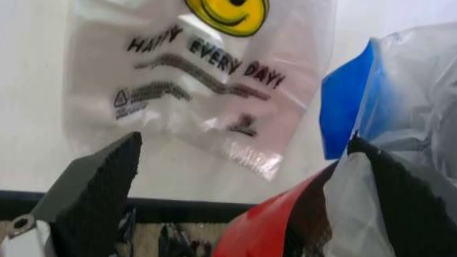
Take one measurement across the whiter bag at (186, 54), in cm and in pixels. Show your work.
True size ≈ 29.8 cm
Opposite edges: (69, 44), (326, 66)
Apparent size = √((326 − 69)² + (66 − 44)²) = 258 px
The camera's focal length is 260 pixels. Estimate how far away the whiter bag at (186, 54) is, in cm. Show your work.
Distance from the camera = focal length × true size / apparent size = 260 × 29.8 / 258 = 30.0 cm
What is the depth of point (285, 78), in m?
0.346
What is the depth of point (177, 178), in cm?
46.3
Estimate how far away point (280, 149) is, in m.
0.401
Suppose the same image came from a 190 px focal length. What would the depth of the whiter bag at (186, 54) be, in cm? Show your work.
Distance from the camera = focal length × true size / apparent size = 190 × 29.8 / 258 = 21.9 cm
